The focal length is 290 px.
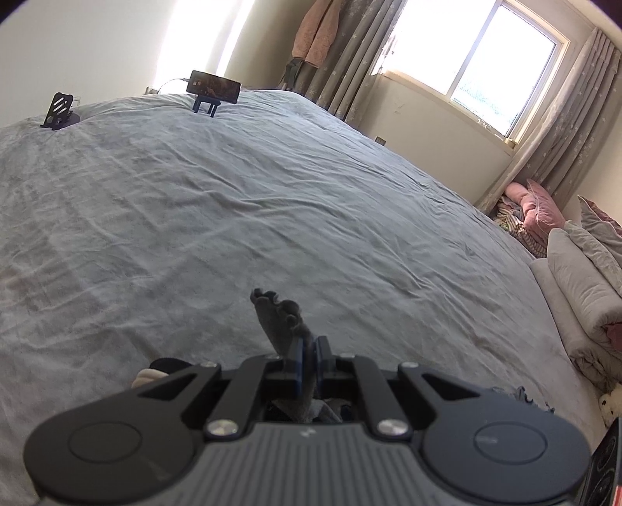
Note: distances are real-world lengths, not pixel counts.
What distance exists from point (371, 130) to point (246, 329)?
7.953ft

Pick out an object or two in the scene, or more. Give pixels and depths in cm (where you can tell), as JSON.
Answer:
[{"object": "folded duvet", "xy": [575, 280]}, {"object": "black holder", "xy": [58, 111]}, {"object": "grey bed", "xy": [271, 194], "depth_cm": 49.6}, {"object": "plush toy", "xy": [608, 405]}, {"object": "stand", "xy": [212, 101], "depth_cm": 69.9}]

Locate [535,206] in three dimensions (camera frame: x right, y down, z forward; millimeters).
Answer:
(1519, -447, 1454)

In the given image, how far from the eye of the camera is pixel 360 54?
1.795m

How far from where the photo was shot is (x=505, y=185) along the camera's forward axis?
1817mm

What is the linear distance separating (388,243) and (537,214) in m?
1.608

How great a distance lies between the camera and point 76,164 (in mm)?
334

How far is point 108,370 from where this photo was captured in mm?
181

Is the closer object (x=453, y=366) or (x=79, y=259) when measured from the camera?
(x=79, y=259)

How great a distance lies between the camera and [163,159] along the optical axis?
0.439 m

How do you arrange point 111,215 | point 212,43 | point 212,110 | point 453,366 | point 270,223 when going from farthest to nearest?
1. point 212,43
2. point 212,110
3. point 270,223
4. point 453,366
5. point 111,215

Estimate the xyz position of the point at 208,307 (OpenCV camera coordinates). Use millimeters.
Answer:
(-97, 33, 275)

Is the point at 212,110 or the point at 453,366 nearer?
the point at 453,366

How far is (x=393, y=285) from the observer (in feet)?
1.446

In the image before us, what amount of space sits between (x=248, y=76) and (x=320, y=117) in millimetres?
1141

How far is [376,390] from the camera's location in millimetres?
83

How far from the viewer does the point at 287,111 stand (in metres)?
1.101
